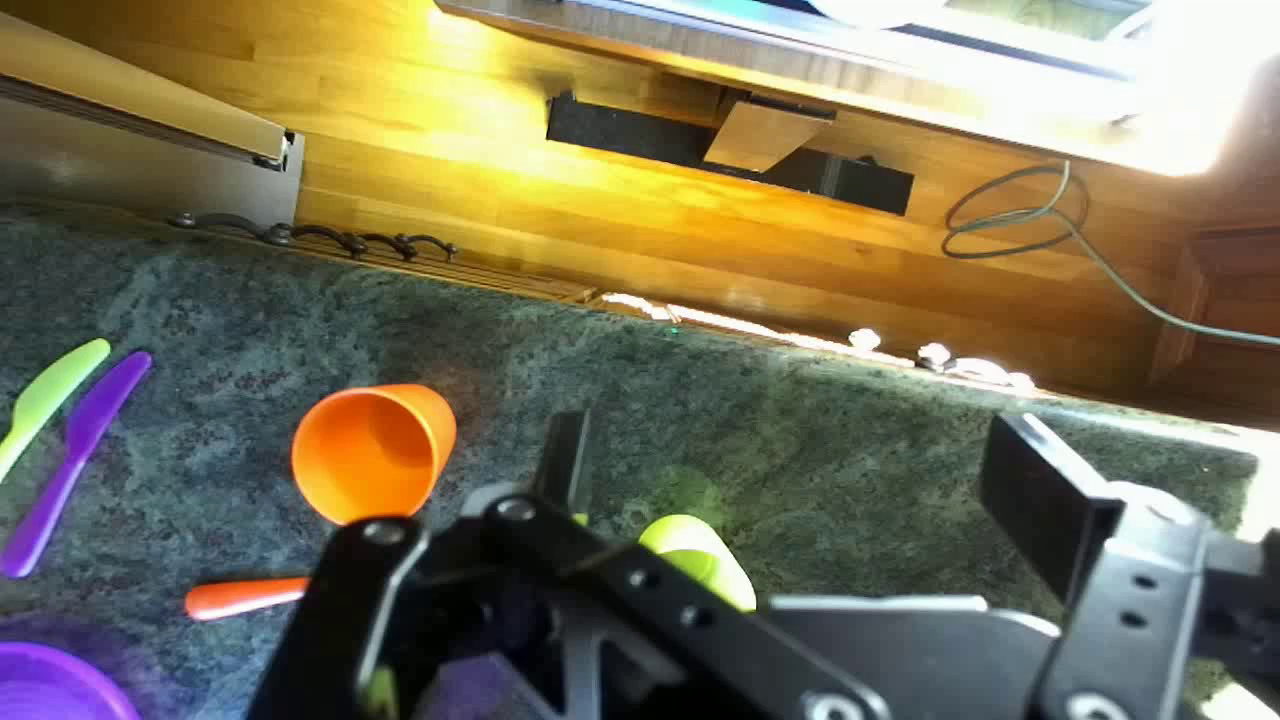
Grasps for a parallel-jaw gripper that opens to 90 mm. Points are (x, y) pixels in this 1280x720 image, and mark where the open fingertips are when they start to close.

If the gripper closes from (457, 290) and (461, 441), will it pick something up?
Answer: No

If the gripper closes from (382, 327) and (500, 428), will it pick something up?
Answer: No

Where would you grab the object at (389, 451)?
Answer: [[352, 376], [439, 499]]

